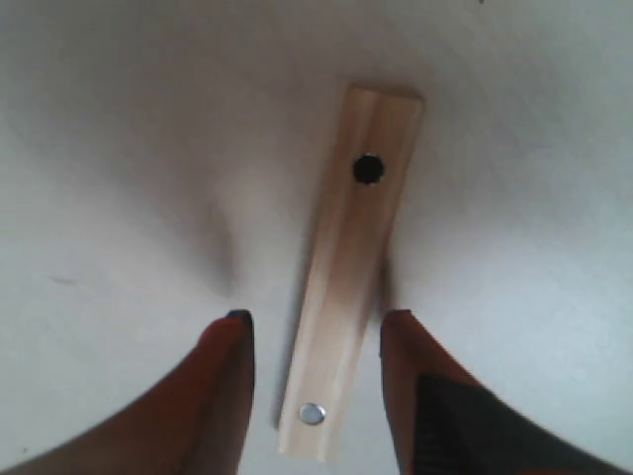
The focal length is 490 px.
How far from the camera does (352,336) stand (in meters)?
0.133

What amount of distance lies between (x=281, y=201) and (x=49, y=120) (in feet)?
0.216

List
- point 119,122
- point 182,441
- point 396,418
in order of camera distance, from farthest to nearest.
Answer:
point 119,122 > point 396,418 > point 182,441

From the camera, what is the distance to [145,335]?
150 millimetres

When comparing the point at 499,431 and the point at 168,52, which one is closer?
the point at 499,431

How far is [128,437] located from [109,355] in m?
0.099

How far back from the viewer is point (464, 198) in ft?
0.397

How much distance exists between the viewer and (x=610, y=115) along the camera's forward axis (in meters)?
0.109

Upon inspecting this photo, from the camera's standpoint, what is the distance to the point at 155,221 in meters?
0.136

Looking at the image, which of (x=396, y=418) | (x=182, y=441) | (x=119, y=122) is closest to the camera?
(x=182, y=441)

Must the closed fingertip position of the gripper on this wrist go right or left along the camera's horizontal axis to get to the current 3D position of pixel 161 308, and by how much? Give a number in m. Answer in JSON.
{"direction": "left", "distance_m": 0.047}

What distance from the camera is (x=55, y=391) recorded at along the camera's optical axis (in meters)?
0.164

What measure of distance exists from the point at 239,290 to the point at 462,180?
0.223ft

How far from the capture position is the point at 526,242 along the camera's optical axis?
122 millimetres

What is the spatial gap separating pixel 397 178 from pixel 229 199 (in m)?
0.045

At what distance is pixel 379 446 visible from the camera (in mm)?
153

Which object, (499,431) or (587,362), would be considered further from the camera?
(587,362)

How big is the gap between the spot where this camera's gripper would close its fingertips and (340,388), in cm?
2.7

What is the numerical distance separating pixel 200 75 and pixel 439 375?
8.7 cm

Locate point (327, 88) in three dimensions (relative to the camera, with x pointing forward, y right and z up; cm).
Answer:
(11.7, 0.3, 3.0)

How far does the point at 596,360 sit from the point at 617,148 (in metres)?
0.056

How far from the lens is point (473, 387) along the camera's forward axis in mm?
83

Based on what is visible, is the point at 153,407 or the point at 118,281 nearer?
the point at 153,407

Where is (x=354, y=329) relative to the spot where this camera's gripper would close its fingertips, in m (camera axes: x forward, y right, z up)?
(0.013, 0.009, 0.001)

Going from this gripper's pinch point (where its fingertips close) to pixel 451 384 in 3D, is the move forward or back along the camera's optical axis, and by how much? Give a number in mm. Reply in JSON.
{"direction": "back", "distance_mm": 36}

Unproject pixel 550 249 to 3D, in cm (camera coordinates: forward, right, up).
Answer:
(12.2, 5.9, -0.9)

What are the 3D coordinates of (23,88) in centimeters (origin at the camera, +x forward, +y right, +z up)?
(13.0, -7.7, 3.3)
